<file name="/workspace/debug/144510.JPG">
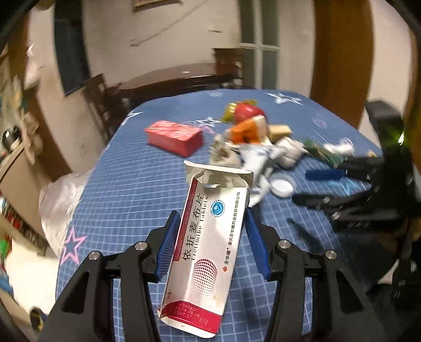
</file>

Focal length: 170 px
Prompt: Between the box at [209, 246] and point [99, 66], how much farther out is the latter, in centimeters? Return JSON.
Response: {"result_cm": 143.2}

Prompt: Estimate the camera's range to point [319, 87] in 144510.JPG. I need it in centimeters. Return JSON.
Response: {"result_cm": 164.1}

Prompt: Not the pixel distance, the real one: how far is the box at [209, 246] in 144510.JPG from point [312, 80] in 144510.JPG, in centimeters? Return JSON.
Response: {"result_cm": 241.3}

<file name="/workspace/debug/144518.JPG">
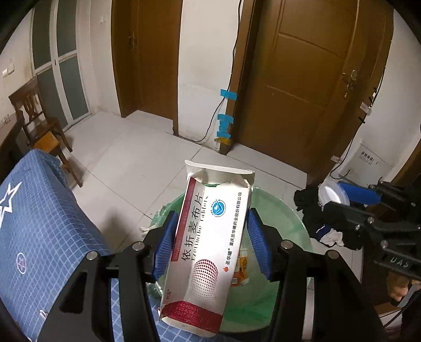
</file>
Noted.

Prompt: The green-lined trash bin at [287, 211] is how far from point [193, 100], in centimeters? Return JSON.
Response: {"result_cm": 119.0}

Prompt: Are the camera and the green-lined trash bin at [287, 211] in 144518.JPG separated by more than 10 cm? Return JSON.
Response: {"result": true}

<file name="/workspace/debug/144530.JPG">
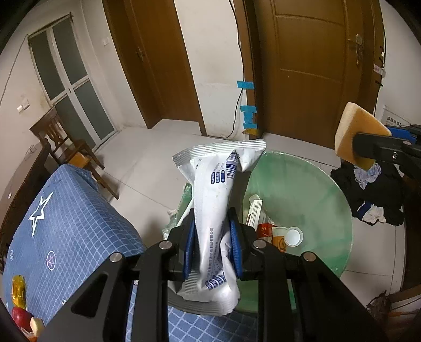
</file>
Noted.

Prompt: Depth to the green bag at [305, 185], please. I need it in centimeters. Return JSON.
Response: {"result_cm": 24.8}

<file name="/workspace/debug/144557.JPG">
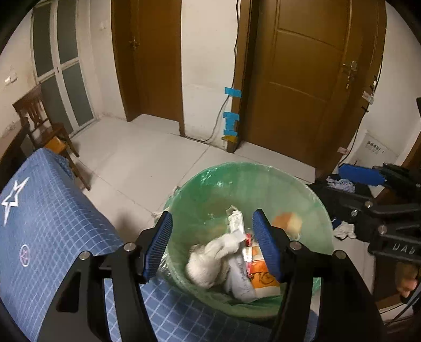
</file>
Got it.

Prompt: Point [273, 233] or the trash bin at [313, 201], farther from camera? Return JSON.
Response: {"result": "trash bin at [313, 201]"}

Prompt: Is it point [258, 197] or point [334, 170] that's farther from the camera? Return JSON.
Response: {"result": "point [334, 170]"}

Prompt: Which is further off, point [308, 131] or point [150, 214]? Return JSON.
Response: {"result": "point [308, 131]"}

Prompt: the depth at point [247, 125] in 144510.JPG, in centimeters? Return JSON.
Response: {"result_cm": 29.5}

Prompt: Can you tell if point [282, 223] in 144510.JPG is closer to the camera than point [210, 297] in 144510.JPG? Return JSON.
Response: {"result": false}

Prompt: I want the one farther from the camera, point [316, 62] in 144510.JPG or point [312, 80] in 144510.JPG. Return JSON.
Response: {"result": "point [312, 80] in 144510.JPG"}

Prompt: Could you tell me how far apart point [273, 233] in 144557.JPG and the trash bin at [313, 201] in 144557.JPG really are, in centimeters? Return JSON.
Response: {"result_cm": 20.5}

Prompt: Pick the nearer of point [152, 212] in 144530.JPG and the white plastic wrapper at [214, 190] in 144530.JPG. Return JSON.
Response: {"result": "white plastic wrapper at [214, 190] in 144530.JPG"}

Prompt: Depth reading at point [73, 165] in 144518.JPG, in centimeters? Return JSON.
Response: {"result_cm": 120.2}

